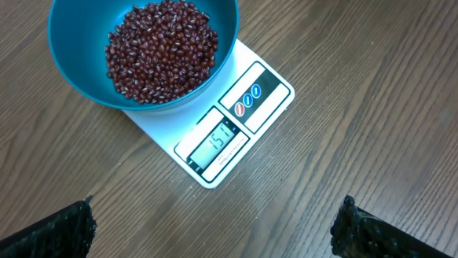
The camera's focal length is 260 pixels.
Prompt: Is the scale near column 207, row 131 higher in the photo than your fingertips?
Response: yes

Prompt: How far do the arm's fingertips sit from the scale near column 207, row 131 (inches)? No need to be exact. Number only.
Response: 7

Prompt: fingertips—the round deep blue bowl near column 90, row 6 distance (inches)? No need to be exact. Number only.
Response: 10

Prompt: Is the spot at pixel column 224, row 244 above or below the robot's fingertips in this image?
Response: below

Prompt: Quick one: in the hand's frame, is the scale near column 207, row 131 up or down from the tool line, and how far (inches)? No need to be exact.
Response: 2 down

